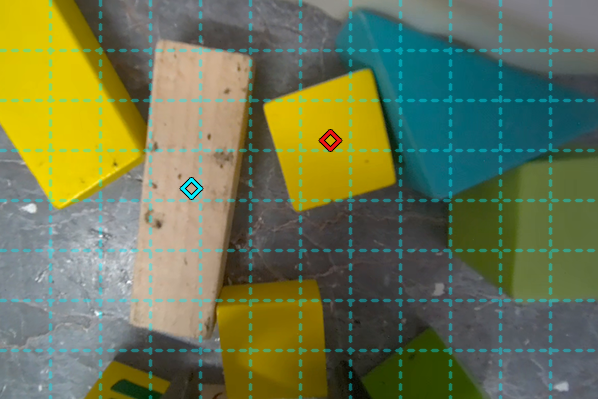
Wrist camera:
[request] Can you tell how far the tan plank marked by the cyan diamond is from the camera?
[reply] 94 mm
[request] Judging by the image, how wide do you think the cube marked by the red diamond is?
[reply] 24 mm
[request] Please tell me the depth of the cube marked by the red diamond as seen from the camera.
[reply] 78 mm
